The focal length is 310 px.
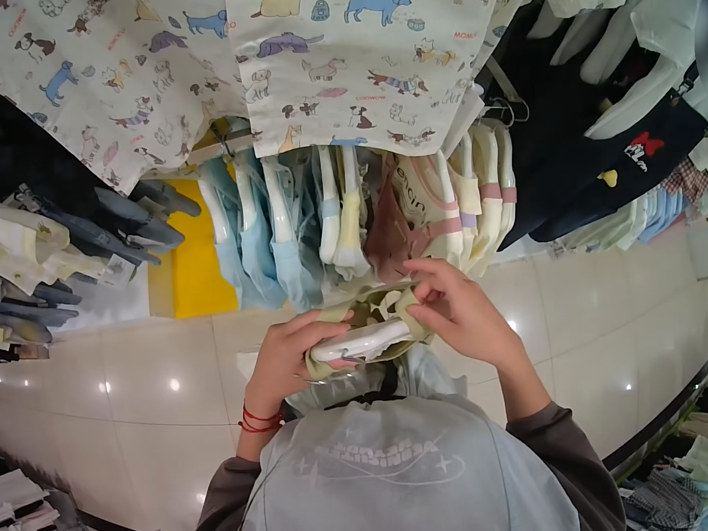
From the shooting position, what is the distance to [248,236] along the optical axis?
49.2 centimetres

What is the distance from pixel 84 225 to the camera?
1.203 ft

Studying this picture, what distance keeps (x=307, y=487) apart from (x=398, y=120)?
0.297 meters

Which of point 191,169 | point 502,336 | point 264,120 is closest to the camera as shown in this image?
point 264,120

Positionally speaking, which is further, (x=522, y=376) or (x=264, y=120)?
(x=522, y=376)

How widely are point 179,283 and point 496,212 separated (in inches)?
50.55

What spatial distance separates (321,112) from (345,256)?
0.944ft

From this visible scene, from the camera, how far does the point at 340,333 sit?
0.305m

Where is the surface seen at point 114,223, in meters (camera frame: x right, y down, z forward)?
(-0.476, -0.092, 0.470)

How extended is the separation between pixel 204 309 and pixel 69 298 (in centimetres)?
64.7

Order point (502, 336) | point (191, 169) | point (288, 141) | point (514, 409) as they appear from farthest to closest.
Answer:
point (191, 169), point (514, 409), point (502, 336), point (288, 141)

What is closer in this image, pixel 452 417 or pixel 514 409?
pixel 452 417

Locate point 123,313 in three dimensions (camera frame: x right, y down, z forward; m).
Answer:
(-0.988, 0.198, 1.026)

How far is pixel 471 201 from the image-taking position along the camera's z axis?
0.500m

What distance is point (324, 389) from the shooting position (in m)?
0.417

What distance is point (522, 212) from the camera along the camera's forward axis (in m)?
0.537

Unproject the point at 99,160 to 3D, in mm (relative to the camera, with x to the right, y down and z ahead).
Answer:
(-190, -83, 161)

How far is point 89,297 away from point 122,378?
20.76 inches

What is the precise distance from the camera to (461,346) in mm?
271

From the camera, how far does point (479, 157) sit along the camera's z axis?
0.522 meters

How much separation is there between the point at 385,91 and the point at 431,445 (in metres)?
0.280

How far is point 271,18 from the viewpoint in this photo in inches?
4.58
